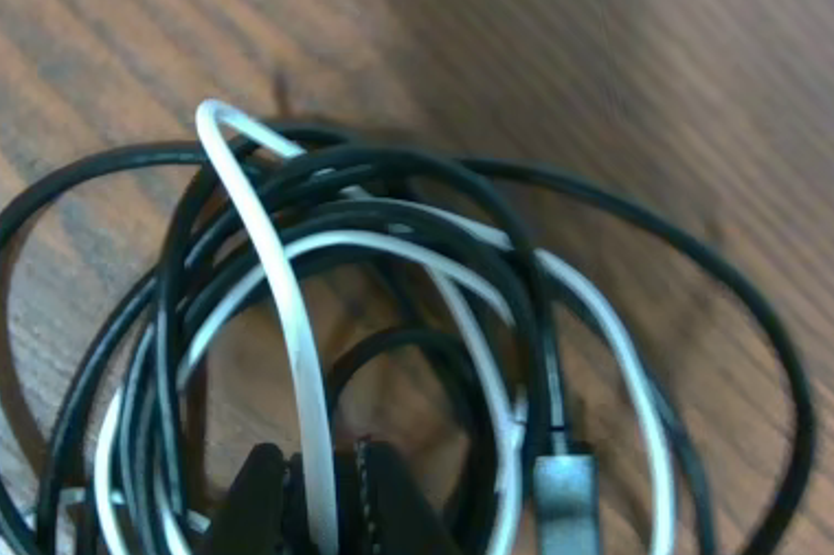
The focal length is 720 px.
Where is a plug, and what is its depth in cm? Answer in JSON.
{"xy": [565, 470], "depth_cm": 16.2}
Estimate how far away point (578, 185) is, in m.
0.176
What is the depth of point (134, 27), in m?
0.159
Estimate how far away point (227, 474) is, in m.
0.159
